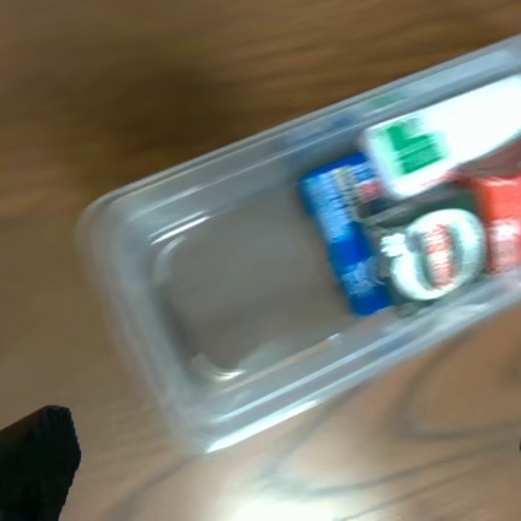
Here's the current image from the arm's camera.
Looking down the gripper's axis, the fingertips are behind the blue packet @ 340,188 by 227 millimeters.
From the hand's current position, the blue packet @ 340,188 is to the right.
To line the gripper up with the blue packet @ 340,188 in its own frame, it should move 35 millimeters right and 21 millimeters down.
